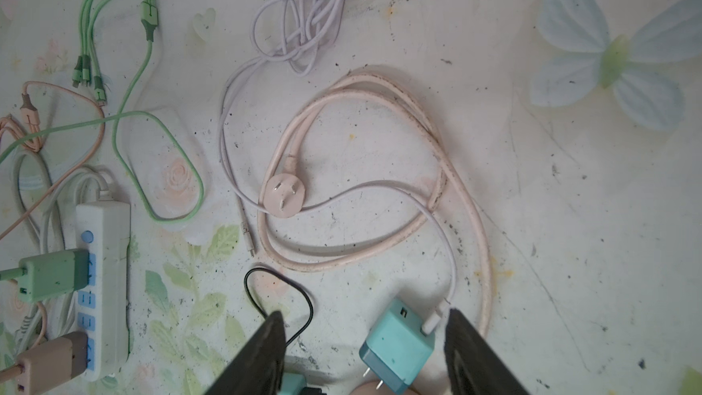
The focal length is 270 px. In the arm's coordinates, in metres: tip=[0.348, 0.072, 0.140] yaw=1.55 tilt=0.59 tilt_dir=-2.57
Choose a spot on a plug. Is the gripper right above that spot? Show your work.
Plug: pixel (394, 352)
Going straight down, the gripper lands at: (418, 240)
Error right in the image ≈ -0.014 m
Error up in the image ≈ -0.071 m
Image right, in the arm's axes = (cos(yaw), sin(yaw)) = (cos(1.55), sin(1.55)) = (0.021, 1.000)
Image up, in the arm's axes = (-sin(yaw), cos(yaw)) = (-1.000, 0.021)
Move = error right × image right + error up × image up = -0.014 × (0.021, 1.000) + (-0.071) × (-1.000, 0.021) = (0.071, -0.015) m
New position = tip + move = (0.348, 0.072) + (0.071, -0.015) = (0.419, 0.057) m
Length of the move = √(0.071² + (-0.015)²) = 0.073 m
Lined up (within 0.02 m)? 0.073 ≥ 0.02, so no
